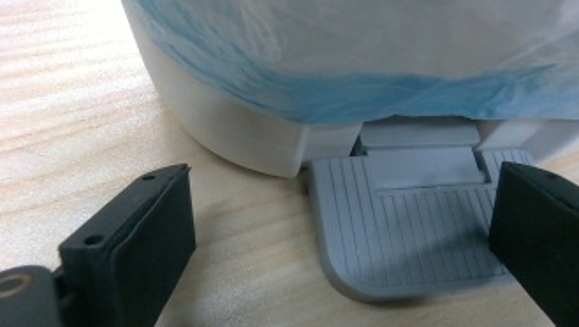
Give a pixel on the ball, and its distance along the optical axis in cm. I can't spot any ball.
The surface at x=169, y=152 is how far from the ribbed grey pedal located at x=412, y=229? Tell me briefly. Roughly 7.5 cm in a straight line.
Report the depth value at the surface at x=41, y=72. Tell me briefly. 13.0 cm.
